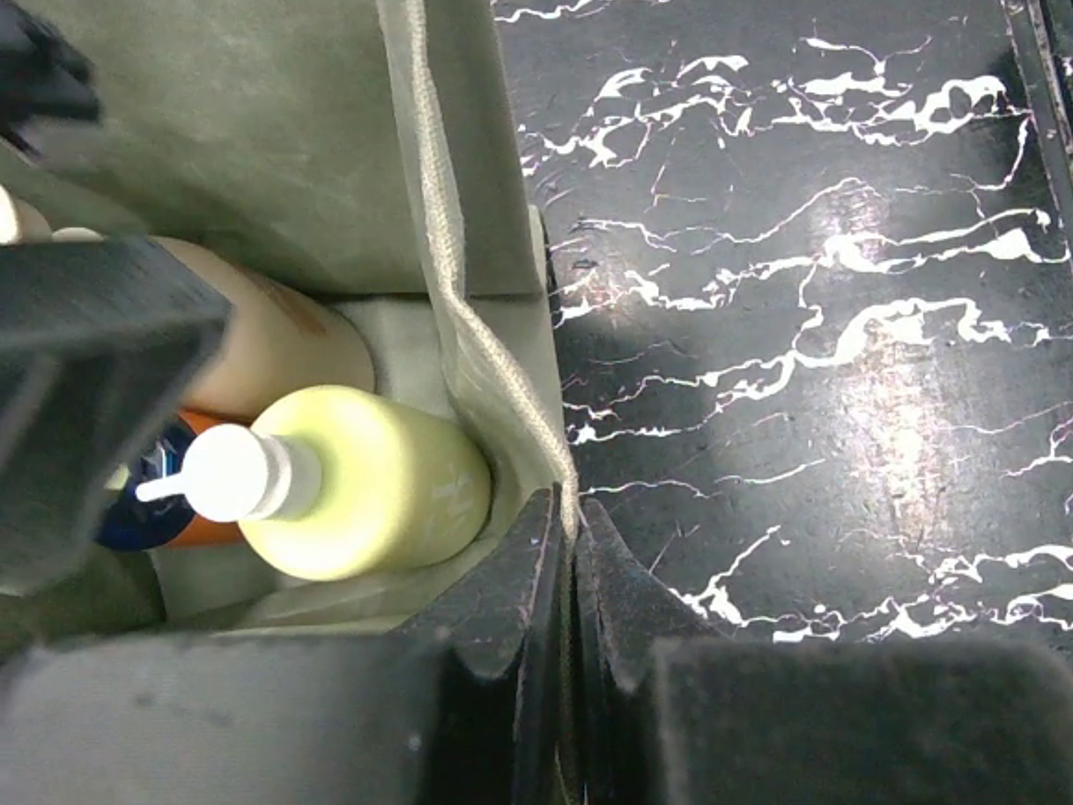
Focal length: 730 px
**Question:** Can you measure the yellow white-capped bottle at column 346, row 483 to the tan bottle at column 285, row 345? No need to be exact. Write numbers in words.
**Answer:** eighty-eight millimetres

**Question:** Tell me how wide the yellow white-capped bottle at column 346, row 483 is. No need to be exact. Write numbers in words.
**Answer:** seventy-three millimetres

